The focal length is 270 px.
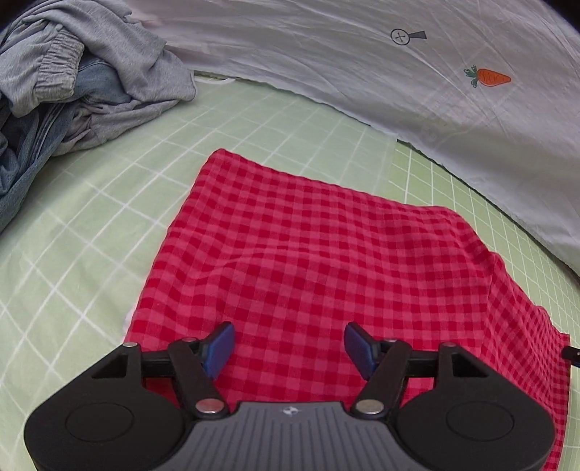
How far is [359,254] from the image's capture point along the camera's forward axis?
20.6cm

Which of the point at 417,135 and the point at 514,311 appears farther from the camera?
the point at 417,135

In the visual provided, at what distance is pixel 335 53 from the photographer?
31.0 cm

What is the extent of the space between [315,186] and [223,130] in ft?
0.441

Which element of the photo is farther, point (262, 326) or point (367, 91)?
point (367, 91)

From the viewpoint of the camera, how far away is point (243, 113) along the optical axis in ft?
1.002

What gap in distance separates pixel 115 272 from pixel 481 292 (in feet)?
0.944

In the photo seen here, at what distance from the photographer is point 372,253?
0.212m

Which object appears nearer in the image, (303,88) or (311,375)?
(311,375)

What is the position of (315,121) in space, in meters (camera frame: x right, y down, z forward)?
(0.037, -0.192, 0.329)

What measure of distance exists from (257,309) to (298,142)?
0.700ft

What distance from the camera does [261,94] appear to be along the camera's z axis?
347 mm

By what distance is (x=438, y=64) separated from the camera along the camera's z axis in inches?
10.20

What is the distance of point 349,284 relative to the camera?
186mm

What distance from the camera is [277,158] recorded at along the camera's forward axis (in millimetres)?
266

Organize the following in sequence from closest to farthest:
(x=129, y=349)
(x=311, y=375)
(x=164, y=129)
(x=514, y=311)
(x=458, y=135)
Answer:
(x=129, y=349) → (x=311, y=375) → (x=514, y=311) → (x=164, y=129) → (x=458, y=135)

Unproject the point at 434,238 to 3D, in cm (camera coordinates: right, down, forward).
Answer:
(12.7, -2.1, 21.0)

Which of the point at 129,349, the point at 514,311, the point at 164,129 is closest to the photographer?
the point at 129,349

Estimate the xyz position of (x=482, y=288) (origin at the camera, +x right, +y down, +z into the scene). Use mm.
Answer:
(164, 22, 185)

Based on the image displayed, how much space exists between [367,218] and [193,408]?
215 mm

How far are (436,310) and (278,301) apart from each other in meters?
0.127

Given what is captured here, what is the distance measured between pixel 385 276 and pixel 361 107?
29.3cm

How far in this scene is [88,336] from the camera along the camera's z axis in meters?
0.137
